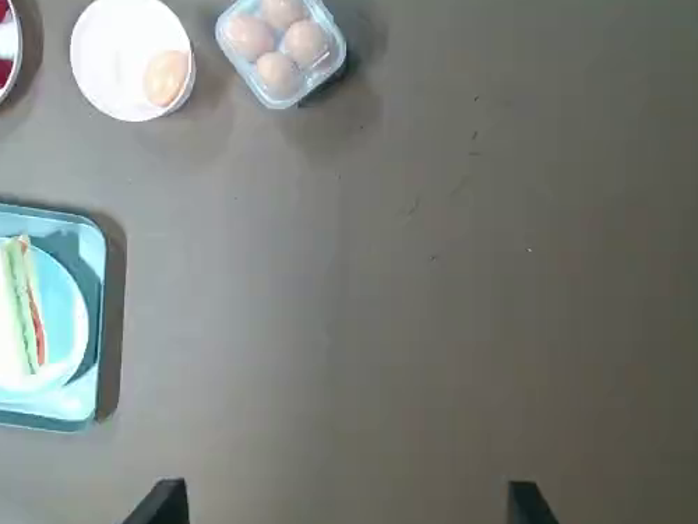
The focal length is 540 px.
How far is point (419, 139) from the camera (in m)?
0.569
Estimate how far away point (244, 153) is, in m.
0.574
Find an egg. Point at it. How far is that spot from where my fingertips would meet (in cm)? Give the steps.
Where the fingertips would meet: pixel (351, 488), depth ≈ 15.6 cm
Egg: pixel (165, 77), depth ≈ 53.1 cm
Ahead = object depth − fingertip depth = 53.1 − 15.6 = 37.5 cm
Right of the fingertips ≈ -20.5 cm
Down from the fingertips ≈ -27.3 cm
Total distance = √(ahead² + right² + down²) = √(37.5² + (-20.5)² + (-27.3)²) = 50.7 cm
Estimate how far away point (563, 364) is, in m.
0.606
